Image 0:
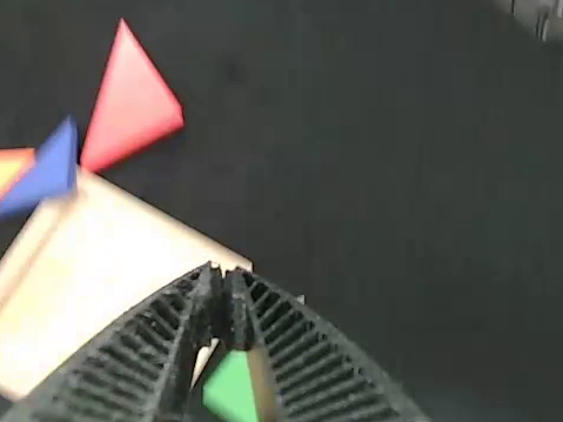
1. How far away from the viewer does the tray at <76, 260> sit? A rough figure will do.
30 cm.
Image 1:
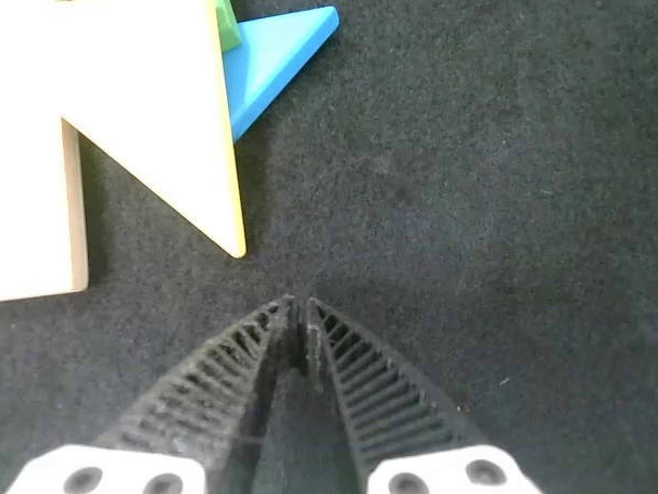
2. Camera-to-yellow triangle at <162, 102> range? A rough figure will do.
13 cm.
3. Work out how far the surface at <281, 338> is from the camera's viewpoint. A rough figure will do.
11 cm.
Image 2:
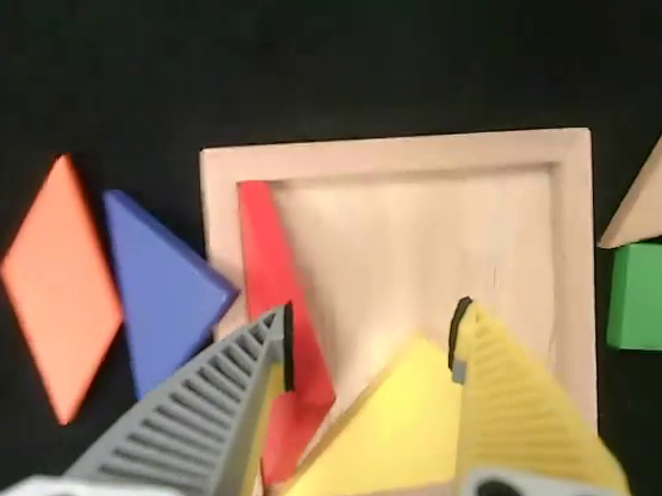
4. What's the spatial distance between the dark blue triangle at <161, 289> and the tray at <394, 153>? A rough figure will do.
8 cm.
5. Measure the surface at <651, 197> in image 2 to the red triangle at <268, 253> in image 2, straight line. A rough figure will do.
13 cm.
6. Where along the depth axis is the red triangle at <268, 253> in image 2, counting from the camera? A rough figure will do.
16 cm.
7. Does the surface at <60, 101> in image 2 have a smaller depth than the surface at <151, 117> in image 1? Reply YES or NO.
NO.
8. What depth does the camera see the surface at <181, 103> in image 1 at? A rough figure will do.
13 cm.
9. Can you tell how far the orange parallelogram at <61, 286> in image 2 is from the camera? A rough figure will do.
15 cm.
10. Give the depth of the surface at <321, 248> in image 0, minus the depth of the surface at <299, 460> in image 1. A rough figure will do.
19 cm.
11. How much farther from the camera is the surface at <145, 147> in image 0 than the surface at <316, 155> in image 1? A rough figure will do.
16 cm.
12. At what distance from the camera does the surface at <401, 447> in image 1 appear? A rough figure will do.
8 cm.
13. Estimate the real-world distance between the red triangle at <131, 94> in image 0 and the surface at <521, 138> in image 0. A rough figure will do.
26 cm.
